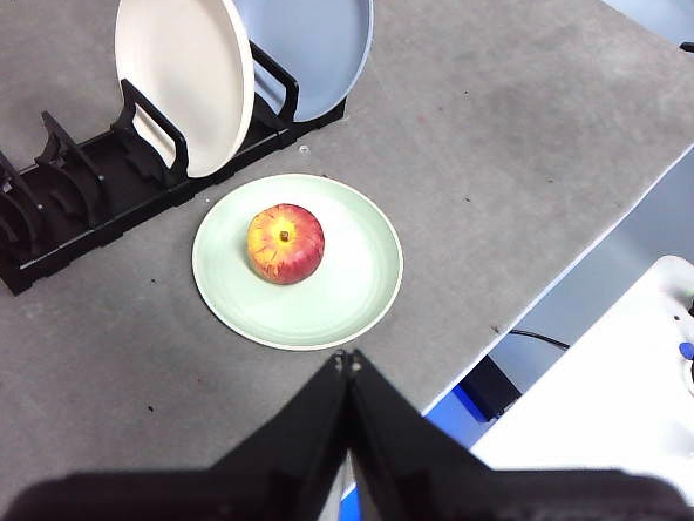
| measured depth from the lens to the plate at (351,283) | 521 mm |
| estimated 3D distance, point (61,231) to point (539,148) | 543 mm |
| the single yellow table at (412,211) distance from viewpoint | can't see any single yellow table |
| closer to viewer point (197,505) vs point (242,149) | point (197,505) |
